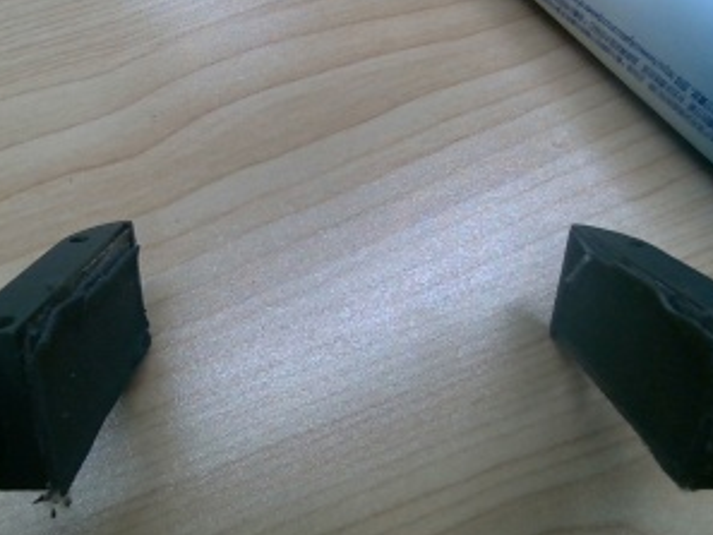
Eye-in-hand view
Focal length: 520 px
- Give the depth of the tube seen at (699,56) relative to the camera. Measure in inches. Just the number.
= 4.5
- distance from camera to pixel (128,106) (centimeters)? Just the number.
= 12.3
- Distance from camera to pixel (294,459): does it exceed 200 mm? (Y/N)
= N
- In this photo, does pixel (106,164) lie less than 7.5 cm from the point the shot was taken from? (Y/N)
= N
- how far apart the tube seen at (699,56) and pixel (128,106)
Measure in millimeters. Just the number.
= 129
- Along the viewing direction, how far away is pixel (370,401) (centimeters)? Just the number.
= 10.1
